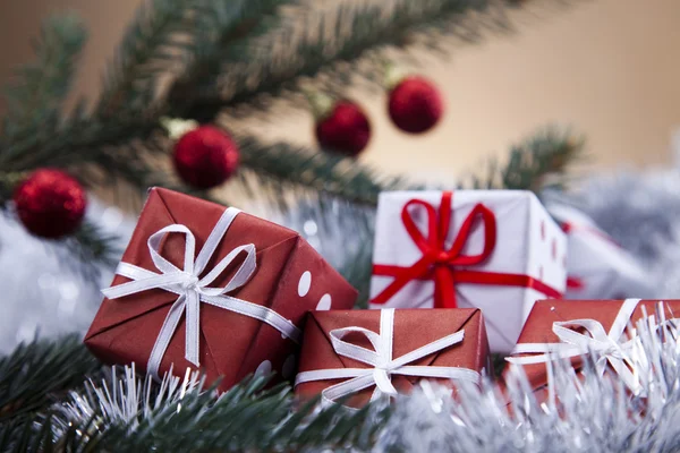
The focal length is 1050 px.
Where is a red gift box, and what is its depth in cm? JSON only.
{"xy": [212, 295], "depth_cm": 37.0}
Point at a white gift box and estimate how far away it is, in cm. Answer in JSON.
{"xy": [493, 276], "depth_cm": 42.6}
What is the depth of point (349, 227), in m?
0.540
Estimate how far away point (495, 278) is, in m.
0.425
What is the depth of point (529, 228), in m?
0.422
